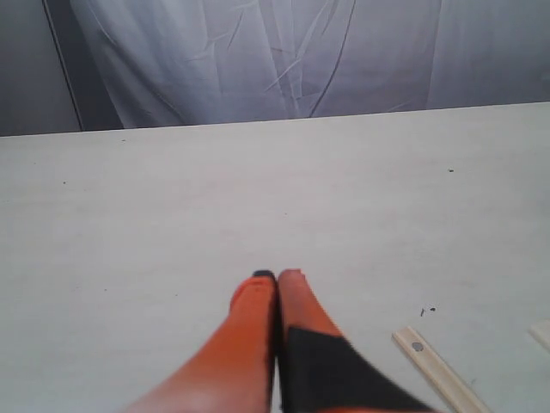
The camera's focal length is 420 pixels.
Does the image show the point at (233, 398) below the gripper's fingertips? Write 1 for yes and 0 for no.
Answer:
1.
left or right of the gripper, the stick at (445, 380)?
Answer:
That's right.
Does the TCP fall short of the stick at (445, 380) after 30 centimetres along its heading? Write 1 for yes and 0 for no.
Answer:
0
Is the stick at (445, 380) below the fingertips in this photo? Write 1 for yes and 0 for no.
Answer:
1.
